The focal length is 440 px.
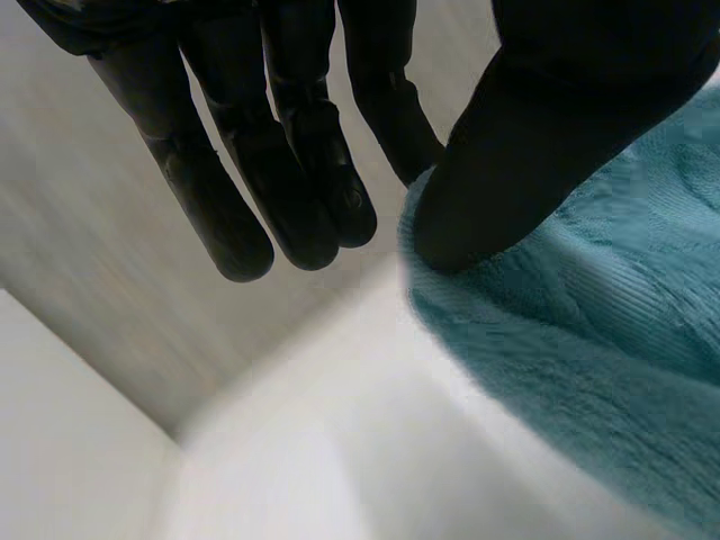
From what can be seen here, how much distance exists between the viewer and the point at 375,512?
0.963 feet

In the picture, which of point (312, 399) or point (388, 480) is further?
point (312, 399)

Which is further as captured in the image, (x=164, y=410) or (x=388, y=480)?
(x=164, y=410)

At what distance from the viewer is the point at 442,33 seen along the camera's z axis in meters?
0.62

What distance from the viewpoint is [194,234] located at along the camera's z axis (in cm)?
59.9

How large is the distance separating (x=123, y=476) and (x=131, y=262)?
264 millimetres

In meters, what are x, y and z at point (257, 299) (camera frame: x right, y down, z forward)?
(-0.152, 0.038, 0.647)

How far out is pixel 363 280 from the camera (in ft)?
1.96

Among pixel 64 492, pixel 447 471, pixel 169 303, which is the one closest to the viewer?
pixel 447 471

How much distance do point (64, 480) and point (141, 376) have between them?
219 millimetres

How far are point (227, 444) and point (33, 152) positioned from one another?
1.365 feet

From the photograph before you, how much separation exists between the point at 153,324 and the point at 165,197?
179 millimetres

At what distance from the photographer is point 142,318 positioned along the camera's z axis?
0.61 m

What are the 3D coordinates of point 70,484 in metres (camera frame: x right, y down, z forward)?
(-0.282, 0.204, 0.424)

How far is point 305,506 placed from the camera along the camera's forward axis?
0.33 m

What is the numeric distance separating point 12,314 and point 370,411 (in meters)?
0.45

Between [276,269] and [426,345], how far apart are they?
30.6cm

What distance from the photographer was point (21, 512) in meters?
0.37

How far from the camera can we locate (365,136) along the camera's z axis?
24.67 inches

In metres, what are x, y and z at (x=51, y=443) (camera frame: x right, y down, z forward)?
(-0.309, 0.170, 0.436)

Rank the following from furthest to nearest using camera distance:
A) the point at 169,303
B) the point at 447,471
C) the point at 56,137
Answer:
the point at 169,303 > the point at 56,137 > the point at 447,471

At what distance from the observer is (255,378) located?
0.55 meters

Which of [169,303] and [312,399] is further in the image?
[169,303]
